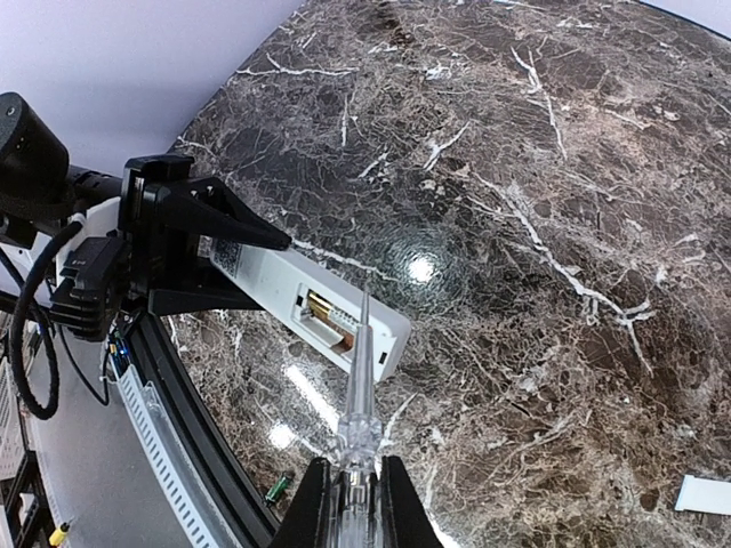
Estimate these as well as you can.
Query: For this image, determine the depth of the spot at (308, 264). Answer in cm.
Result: about 21.6 cm
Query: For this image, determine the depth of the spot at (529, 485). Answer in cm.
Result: about 23.8 cm
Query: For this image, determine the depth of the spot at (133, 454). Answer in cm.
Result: about 42.6 cm
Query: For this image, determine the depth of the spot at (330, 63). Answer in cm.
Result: about 50.4 cm
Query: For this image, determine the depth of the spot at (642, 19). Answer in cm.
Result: about 30.4 cm
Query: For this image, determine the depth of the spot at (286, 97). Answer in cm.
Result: about 51.9 cm
